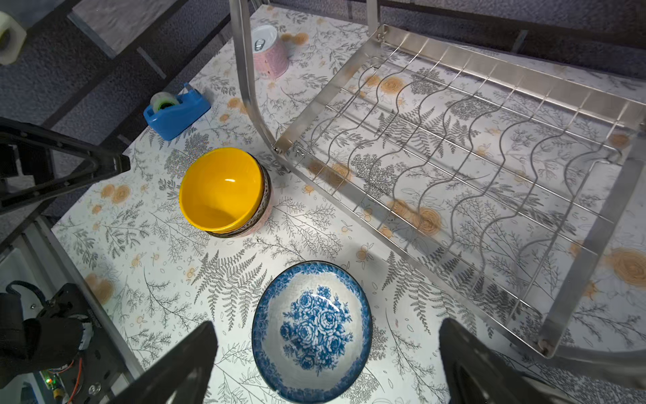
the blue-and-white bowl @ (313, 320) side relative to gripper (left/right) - Left.
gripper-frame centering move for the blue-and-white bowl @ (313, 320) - 1 inch to the left and 6 inches down.
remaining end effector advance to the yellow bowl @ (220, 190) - 10 inches.
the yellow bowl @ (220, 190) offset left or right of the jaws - 6 inches to the left.
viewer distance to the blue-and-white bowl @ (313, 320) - 11 inches.
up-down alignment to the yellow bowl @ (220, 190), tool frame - You'd move 2 inches down.
